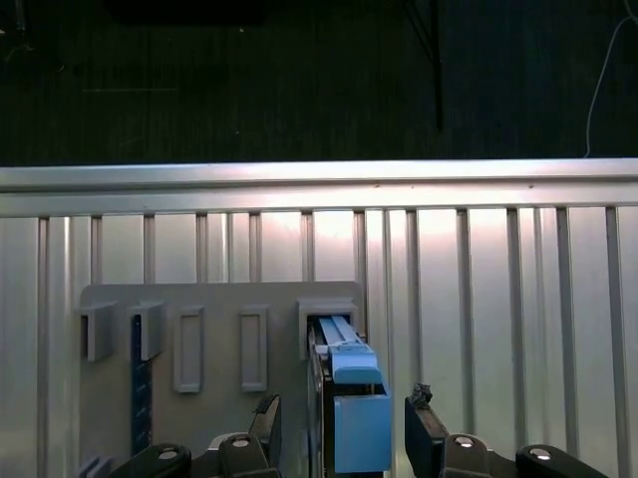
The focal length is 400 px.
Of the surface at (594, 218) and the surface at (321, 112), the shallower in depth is the surface at (594, 218).
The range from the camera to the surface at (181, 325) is twenty-eight centimetres.
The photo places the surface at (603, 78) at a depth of one hundred twenty centimetres.
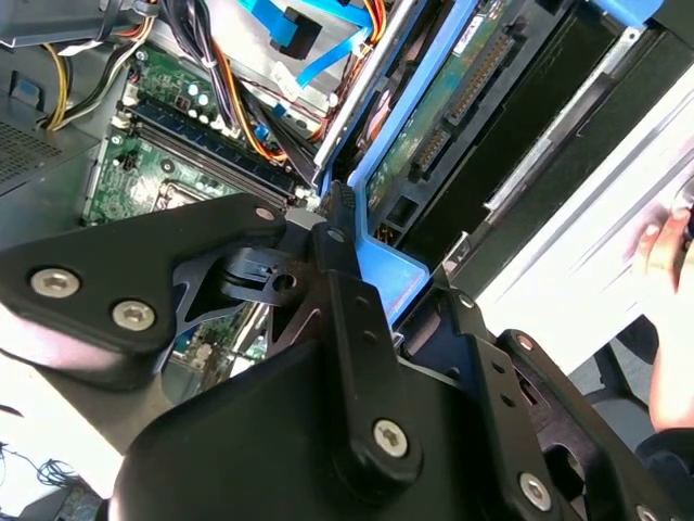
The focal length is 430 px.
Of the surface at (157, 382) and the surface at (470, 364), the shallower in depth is the surface at (157, 382).
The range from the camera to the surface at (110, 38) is thirty-one centimetres.
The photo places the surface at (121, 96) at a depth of thirty-two centimetres.
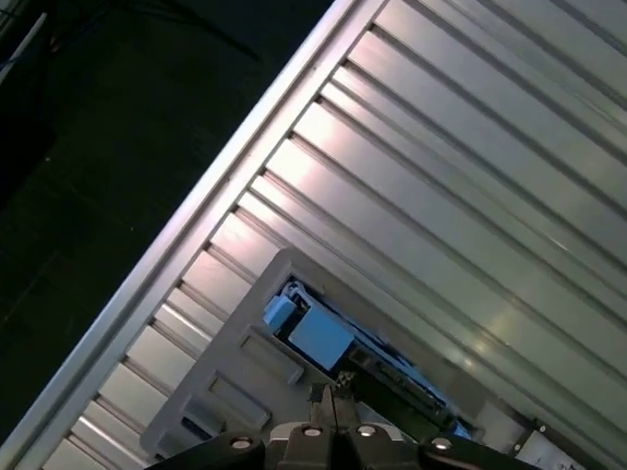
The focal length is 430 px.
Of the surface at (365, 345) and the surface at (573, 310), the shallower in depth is the surface at (365, 345).
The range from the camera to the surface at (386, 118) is thirty-eight centimetres.
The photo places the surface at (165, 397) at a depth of thirty-six centimetres.
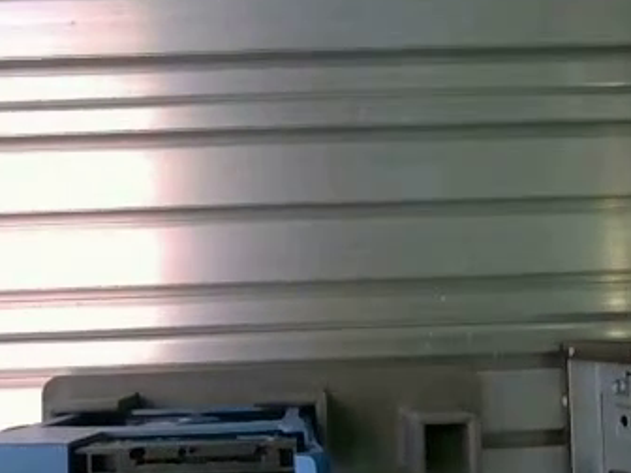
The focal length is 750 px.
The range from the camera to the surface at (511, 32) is forty centimetres.
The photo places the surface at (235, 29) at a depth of thirty-nine centimetres.
